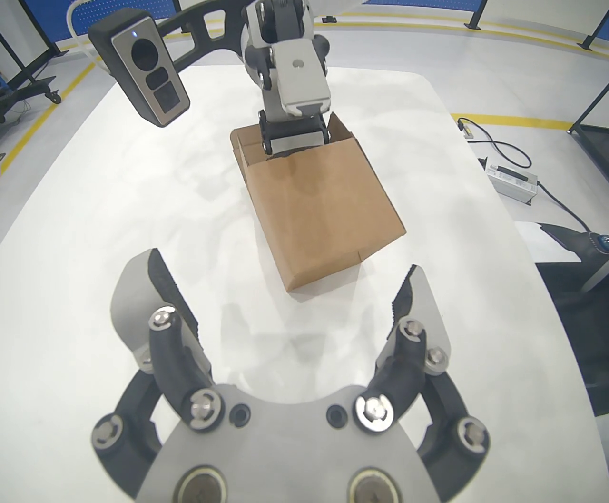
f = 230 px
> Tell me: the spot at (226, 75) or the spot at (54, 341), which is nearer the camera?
spot at (54, 341)
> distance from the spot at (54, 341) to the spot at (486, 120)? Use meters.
2.026
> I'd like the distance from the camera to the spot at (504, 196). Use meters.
1.044
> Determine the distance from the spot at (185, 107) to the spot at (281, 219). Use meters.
0.121
